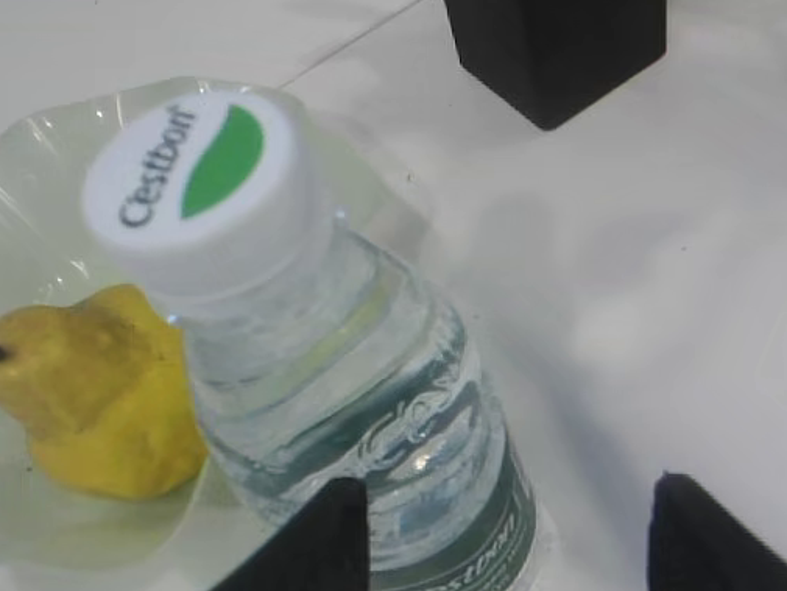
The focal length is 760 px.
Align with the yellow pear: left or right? The answer is left.
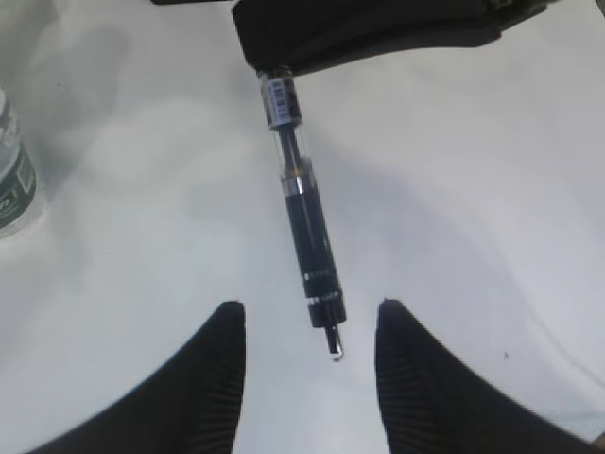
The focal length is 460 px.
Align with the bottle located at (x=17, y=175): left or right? The answer is left.
